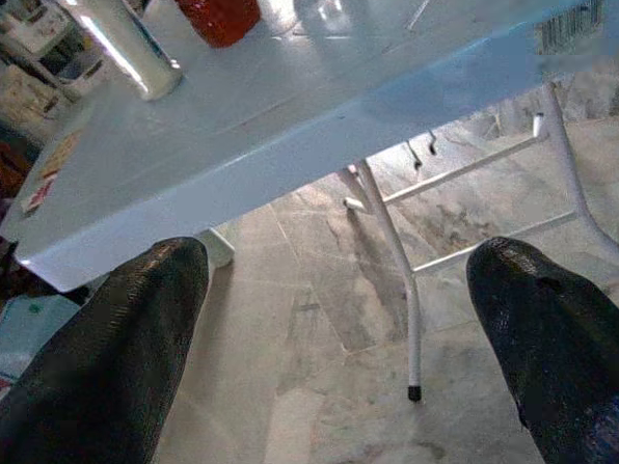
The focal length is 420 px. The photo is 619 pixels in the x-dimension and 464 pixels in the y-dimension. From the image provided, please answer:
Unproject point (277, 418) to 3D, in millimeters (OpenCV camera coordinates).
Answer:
(-69, 401, 879)

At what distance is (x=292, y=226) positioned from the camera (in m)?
1.174

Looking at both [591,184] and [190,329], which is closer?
[190,329]

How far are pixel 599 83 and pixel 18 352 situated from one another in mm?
1557

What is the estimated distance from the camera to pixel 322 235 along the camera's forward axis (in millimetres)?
1104

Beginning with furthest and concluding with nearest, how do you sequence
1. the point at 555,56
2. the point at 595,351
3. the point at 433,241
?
the point at 433,241 → the point at 555,56 → the point at 595,351

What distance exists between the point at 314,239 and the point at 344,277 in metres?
0.159

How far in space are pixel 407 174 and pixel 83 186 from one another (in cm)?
88.6

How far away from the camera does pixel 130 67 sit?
0.343 m

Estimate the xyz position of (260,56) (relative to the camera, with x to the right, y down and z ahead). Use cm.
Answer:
(-3.9, -13.6, 32.2)

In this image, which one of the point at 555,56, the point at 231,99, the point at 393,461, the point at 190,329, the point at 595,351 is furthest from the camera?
the point at 393,461

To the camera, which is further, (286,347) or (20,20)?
(20,20)

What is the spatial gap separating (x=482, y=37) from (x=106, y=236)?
0.261 m

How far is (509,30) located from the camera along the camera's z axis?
206mm

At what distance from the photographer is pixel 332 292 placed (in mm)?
990

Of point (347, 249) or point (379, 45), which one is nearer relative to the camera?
point (379, 45)

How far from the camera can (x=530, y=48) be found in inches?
8.33

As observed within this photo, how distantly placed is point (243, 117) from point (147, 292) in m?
0.219

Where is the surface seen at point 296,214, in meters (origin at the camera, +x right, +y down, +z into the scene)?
(-0.039, -0.049, 1.192)

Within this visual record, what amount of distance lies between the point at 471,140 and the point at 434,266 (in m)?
0.435

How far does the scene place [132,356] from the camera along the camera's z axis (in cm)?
6.2

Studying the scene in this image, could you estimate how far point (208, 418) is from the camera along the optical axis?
94.9 centimetres

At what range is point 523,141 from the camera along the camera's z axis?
0.941 meters
